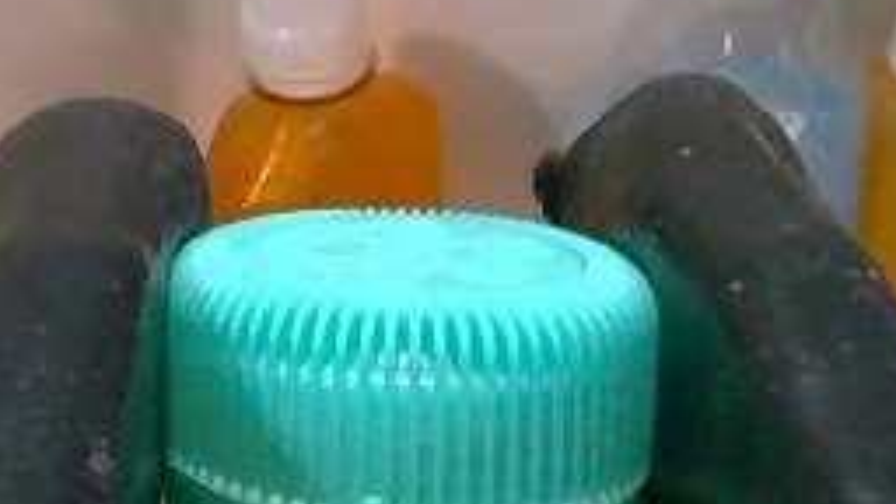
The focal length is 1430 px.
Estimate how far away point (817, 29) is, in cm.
30.3
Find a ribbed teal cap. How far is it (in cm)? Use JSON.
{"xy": [414, 400], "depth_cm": 7.0}
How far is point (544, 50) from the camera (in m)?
0.35
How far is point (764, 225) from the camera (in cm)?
7.7
